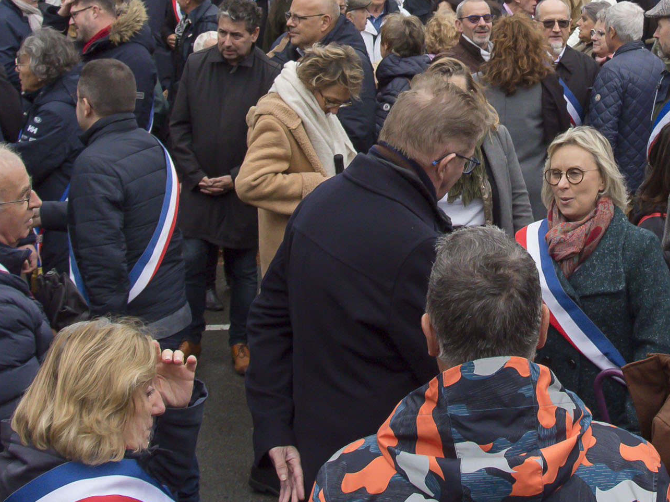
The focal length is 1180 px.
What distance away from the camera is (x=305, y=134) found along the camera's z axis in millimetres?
5455

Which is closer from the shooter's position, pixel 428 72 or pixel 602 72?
pixel 428 72

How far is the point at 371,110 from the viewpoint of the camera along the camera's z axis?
616 centimetres

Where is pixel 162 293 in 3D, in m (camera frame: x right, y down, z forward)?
(-0.72, 0.18, 5.22)

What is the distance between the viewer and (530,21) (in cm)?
561

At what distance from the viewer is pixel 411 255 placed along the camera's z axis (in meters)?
2.92

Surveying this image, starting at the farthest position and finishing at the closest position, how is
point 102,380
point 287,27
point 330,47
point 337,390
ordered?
point 287,27 > point 330,47 > point 337,390 > point 102,380

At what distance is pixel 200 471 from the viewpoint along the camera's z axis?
5483 millimetres

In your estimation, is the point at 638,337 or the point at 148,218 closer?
the point at 638,337

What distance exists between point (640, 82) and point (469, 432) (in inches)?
166

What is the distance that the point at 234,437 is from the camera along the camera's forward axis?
579 cm

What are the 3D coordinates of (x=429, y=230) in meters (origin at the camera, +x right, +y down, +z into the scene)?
(0.24, -0.05, 2.97)

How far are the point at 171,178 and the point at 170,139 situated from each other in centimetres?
152

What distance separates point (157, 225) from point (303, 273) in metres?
2.05

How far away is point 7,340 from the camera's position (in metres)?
3.35

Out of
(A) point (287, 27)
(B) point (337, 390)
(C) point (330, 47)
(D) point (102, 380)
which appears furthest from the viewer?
(A) point (287, 27)

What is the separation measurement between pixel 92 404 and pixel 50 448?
120 mm

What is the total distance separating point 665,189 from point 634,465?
232cm

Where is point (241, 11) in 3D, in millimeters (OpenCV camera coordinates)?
(-463, -1217, 6134)

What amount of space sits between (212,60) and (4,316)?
314 centimetres

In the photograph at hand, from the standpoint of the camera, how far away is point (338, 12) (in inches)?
260

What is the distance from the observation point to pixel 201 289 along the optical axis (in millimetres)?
6617

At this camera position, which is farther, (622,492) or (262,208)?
(262,208)
